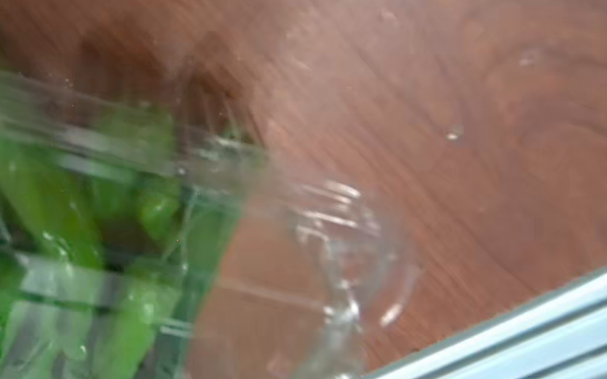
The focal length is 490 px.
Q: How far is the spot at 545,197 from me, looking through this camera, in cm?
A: Looks like 18.9 cm.
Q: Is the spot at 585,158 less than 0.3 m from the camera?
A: yep
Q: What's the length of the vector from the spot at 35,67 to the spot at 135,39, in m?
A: 0.029 m
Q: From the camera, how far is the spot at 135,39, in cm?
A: Close to 12.2 cm.
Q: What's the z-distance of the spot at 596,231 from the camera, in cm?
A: Around 20.4 cm.
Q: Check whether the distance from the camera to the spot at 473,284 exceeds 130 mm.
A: yep
